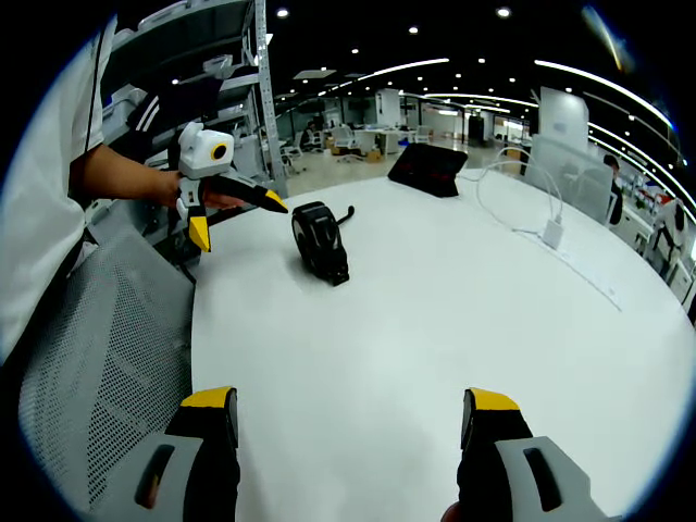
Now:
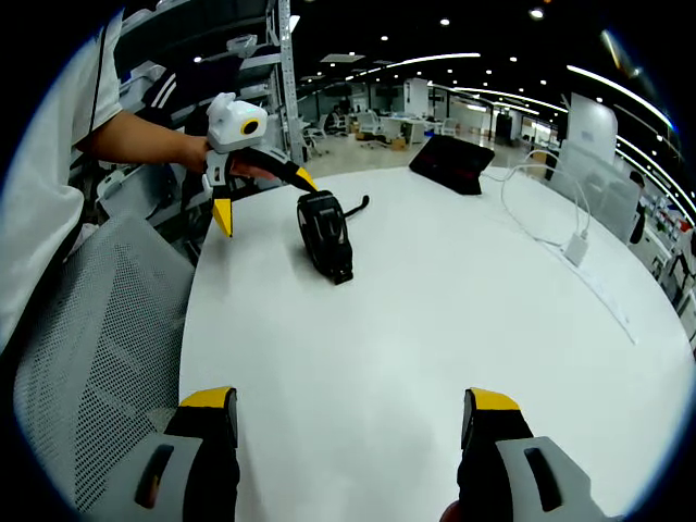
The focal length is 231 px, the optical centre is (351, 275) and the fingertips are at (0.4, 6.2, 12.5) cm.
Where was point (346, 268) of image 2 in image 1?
[342, 270]
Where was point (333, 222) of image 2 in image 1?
[328, 228]
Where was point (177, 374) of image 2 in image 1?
[187, 391]
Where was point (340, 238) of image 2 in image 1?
[335, 244]
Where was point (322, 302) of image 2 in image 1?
[320, 305]
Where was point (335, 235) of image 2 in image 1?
[330, 240]
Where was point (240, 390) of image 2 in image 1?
[240, 391]
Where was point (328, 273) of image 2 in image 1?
[326, 276]
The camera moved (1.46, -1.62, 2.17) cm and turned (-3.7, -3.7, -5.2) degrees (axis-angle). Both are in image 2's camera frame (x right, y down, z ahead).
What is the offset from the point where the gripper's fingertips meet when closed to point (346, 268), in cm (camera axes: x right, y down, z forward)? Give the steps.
In image 1: (342, 270)
Lens distortion: small
Corrected for the turn = (342, 270) rotated by (3.7, 3.7, 5.2) degrees = (358, 255)
Disparity in y = 255 - 268 = -13 px
Pixels from centre = 255 - 275 = -20 px
Depth = (focal length × move down - pixels from centre × move ahead) / disparity = (231 × (-1.62) - (-20) × 2.17) / (-13) = (-374.22 - (-43.4)) / (-13) = -330.82 / (-13) = 25.4 cm
Right of the camera = (x - centre x) × depth / focal length = (346 - 351) × 25.4 / 231 = -0.5 cm
Down from the camera = (y - centre y) × depth / focal length = (268 - 275) × 25.4 / 231 = -0.8 cm
Offset = (right, down, depth) - fingertips = (-0.5, -0.8, 25.4) - (0.4, 6.2, 12.5) = (-0.9, -7.0, 12.9) cm
If I closed now, would that point be between the fingertips? no
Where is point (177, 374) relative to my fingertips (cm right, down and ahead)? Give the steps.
In image 1: (187, 391)
Lens distortion: too large to triangulate
Depth ≈ 19.6 cm
Right of the camera ≈ -20.6 cm
Down from the camera ≈ 11.7 cm
Offset = (right, down, depth) - fingertips = (-20.6, 11.7, 19.6) - (0.4, 6.2, 12.5) = (-21.0, 5.5, 7.1) cm
If I closed now, would that point be between the fingertips? no
